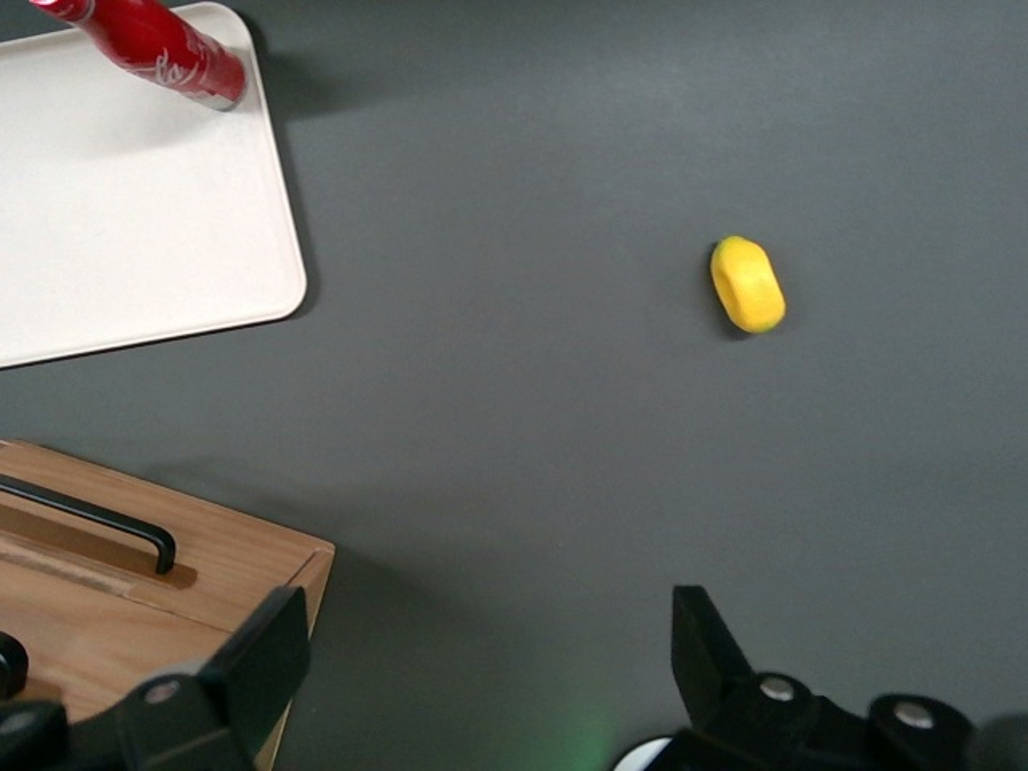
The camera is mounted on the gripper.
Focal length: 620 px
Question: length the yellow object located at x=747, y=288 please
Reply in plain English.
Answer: Approximately 0.085m.

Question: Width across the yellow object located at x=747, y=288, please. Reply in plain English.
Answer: About 0.046m across.

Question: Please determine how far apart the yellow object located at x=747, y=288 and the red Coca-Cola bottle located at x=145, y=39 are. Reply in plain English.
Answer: They're about 0.473m apart.

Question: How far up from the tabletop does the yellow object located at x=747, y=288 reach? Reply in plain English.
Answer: Its top is 0.052m up.

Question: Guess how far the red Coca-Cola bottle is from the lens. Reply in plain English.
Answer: Somewhere near 0.412m.

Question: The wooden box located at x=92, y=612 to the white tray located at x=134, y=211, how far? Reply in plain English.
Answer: Roughly 0.348m.

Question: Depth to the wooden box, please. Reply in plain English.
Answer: That's 0.421m.

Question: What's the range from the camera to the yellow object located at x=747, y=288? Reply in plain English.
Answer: Approximately 0.504m.

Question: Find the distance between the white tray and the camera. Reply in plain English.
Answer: It's 0.558m away.

